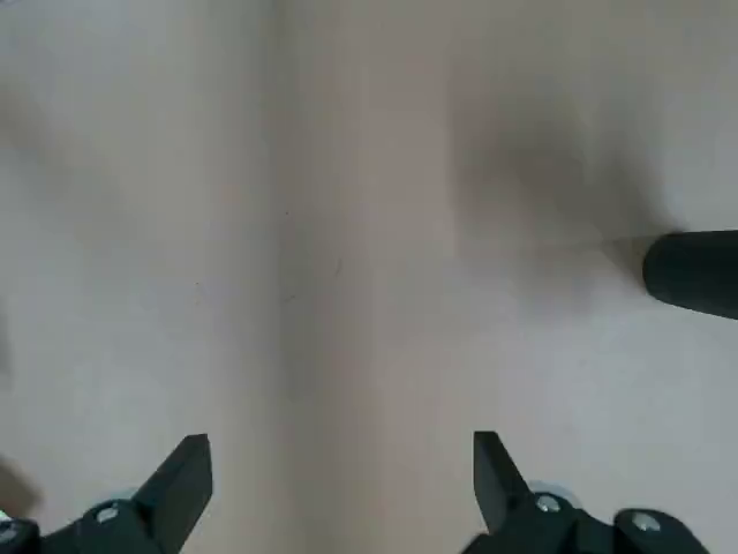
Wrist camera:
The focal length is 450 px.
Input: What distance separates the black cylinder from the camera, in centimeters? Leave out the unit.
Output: 46.6
